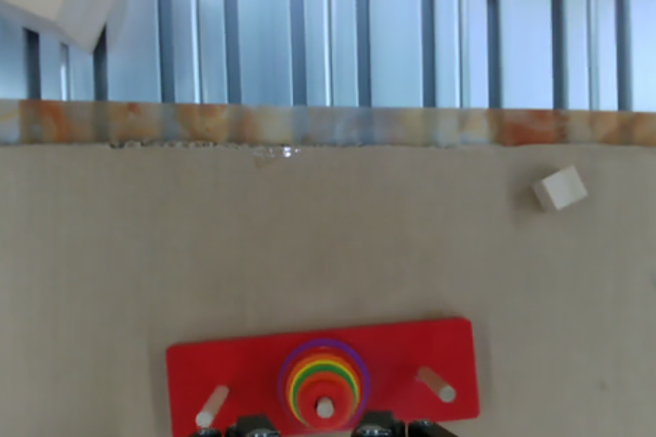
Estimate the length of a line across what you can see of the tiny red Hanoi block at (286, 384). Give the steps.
Real span ≈ 18.0 cm
Edges: (170, 396), (474, 367)
Span in the image = sqrt((474 - 170)^2 + (396 - 367)^2) = 305 px
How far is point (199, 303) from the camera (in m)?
0.383
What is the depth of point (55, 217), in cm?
38.1
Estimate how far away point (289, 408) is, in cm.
35.6
